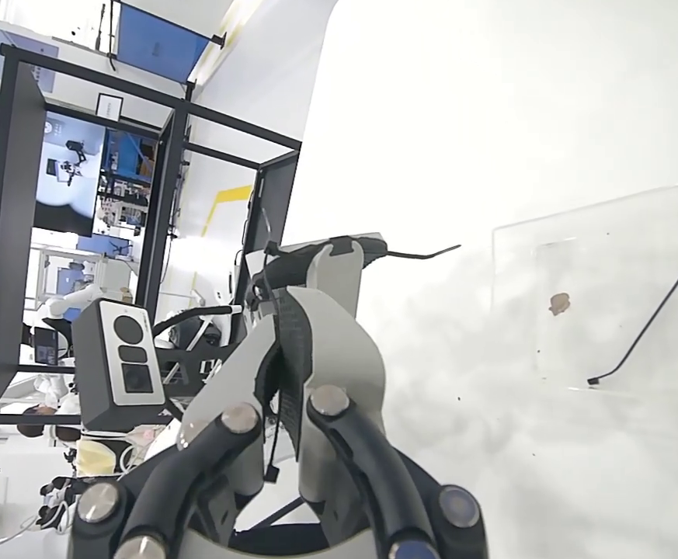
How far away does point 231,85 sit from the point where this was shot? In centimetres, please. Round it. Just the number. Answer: 294
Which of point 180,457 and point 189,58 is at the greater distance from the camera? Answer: point 189,58
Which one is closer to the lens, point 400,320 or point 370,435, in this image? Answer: point 370,435
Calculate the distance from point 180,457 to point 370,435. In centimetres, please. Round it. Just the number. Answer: 4
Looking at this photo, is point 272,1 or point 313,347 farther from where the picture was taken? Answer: point 272,1
